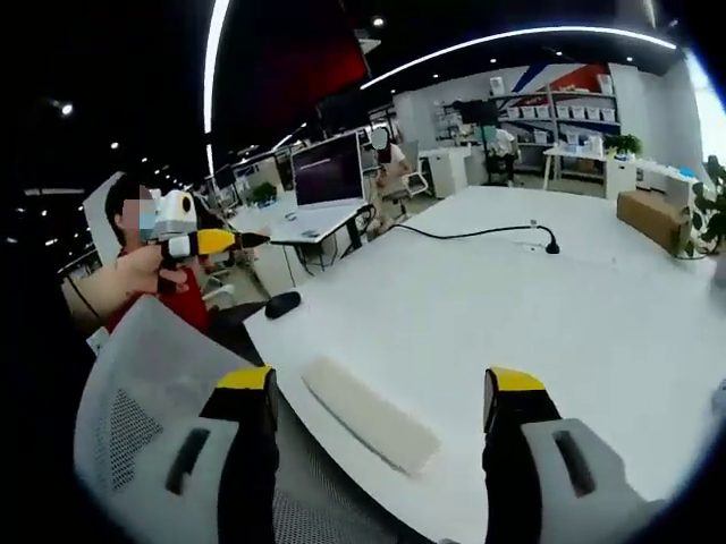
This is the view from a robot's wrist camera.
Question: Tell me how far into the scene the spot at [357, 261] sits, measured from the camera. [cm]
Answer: 69.6 cm

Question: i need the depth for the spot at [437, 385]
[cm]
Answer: 28.9 cm

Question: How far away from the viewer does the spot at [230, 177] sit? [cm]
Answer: 361.6 cm

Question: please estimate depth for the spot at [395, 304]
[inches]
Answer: 18.7 in

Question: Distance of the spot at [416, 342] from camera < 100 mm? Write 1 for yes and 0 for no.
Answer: 0

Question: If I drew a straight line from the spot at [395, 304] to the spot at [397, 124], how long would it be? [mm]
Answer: 6703 mm

